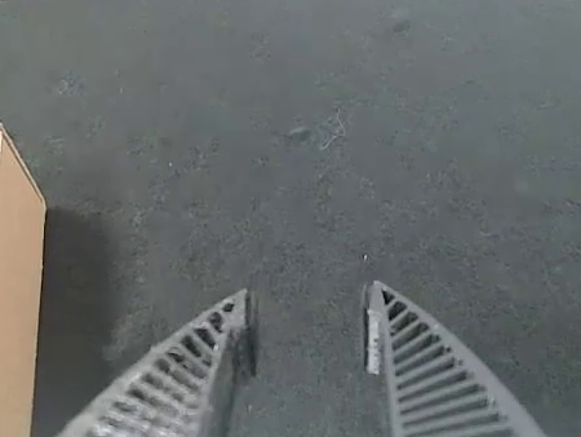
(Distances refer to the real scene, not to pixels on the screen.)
| straight-line distance the point at (251,157) to the point at (337,299) | 8.9 centimeters |
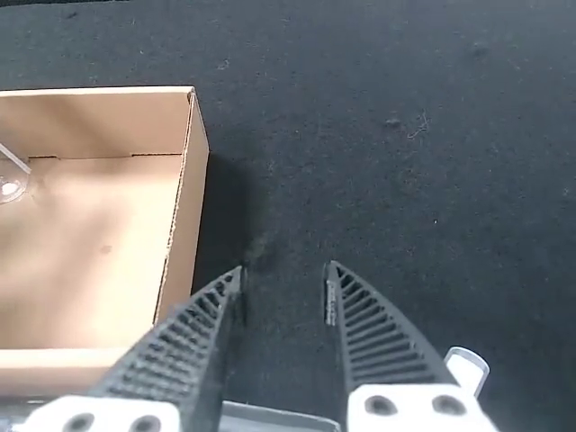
| straight-line distance the point at (420,414) to the point at (447,185) | 19.6 centimeters |
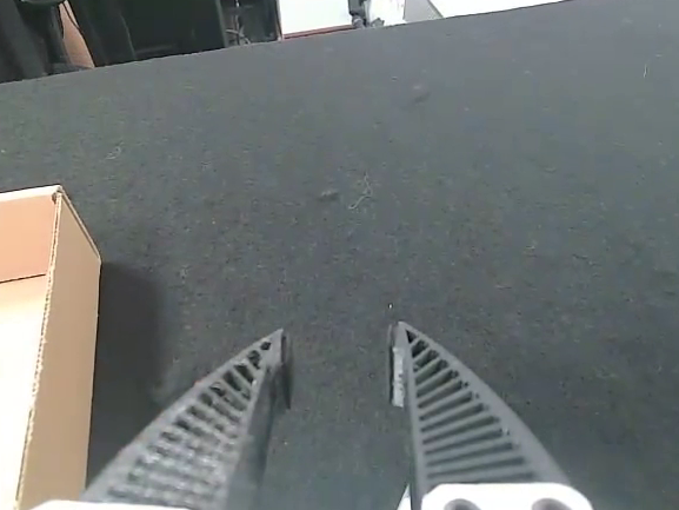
| straight-line distance the point at (390,507) to the point at (110,296) | 16.4 centimeters |
